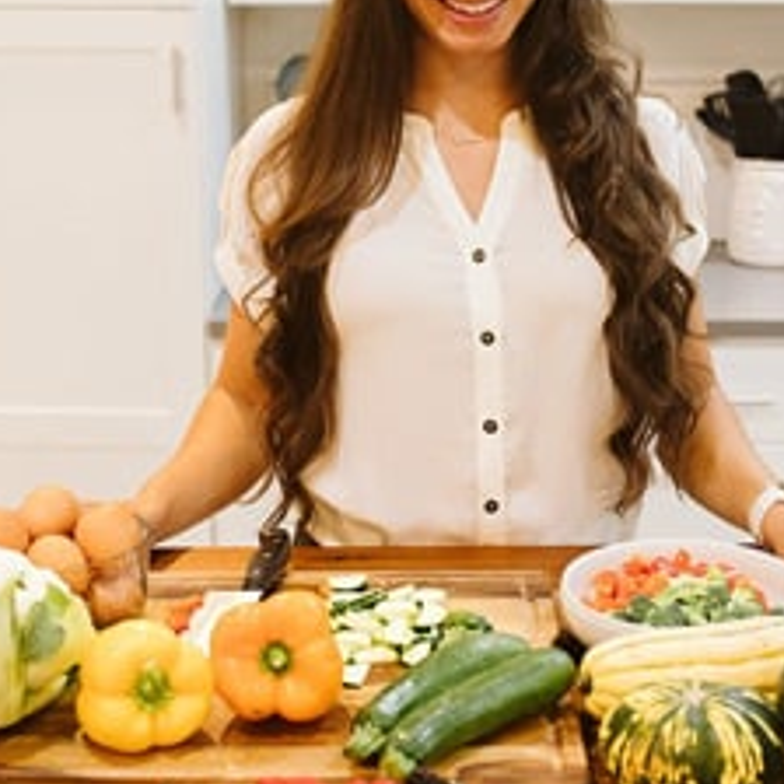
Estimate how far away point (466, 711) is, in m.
1.430
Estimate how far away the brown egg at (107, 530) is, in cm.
158.9
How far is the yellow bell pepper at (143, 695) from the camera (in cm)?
140.6
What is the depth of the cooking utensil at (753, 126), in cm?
343.9
